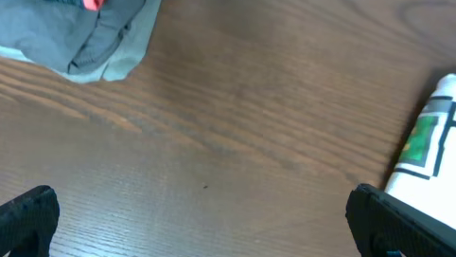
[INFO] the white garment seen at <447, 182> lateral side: Right
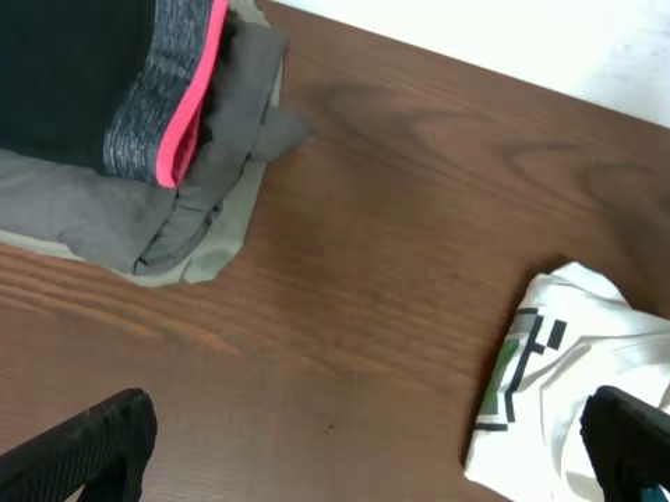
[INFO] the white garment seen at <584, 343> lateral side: Right
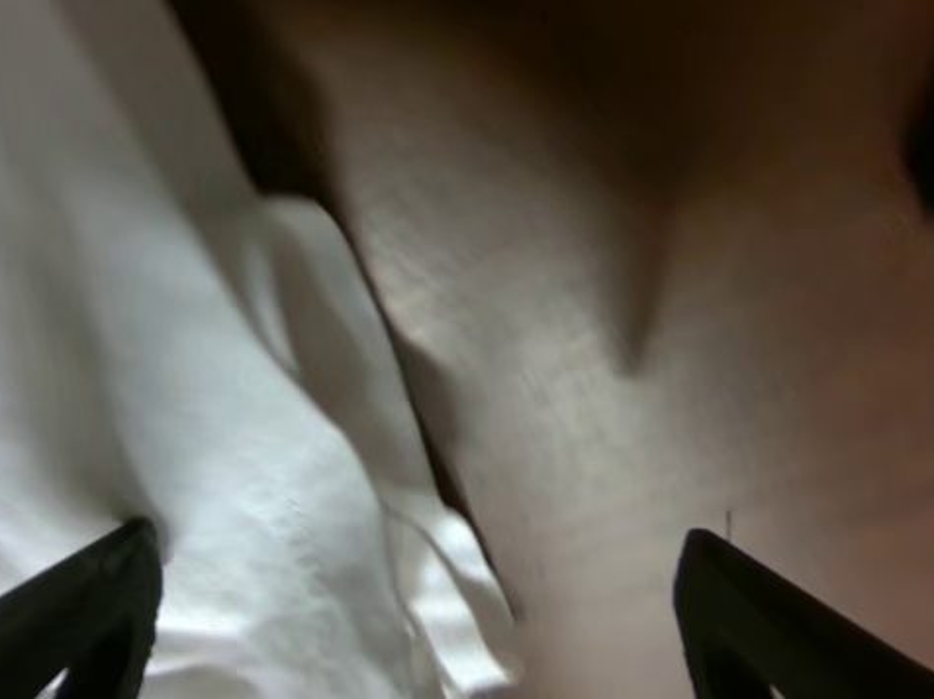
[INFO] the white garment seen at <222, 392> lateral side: Left
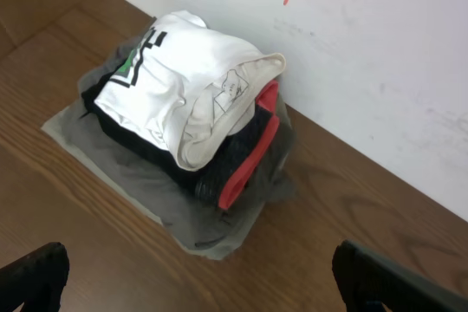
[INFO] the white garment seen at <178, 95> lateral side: Left
